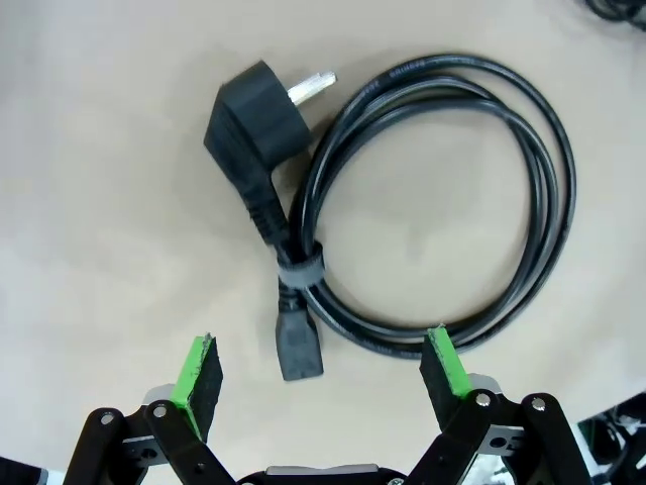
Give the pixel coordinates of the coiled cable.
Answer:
(556,192)

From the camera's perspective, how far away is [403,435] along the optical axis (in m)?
0.253

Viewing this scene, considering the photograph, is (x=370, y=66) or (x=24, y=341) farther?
(x=24, y=341)

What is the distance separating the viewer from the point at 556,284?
210 millimetres

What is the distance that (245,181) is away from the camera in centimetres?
13.1

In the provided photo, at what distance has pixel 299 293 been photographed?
0.565 feet

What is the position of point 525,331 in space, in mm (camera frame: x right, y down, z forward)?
(140, 57, 224)

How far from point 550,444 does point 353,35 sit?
160 mm

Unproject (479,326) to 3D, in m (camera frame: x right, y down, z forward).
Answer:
(0.094, 0.047, 0.203)

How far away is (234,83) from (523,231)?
0.169 meters

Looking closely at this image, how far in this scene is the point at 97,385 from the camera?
0.196 meters

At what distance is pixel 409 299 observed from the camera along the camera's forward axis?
19.6cm

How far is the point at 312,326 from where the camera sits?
0.179 meters

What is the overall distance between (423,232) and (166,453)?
0.489ft

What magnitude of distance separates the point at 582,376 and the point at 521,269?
0.599ft

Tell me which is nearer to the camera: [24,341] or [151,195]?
[151,195]

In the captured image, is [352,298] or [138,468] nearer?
[138,468]

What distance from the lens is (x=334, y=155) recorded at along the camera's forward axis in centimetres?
15.0
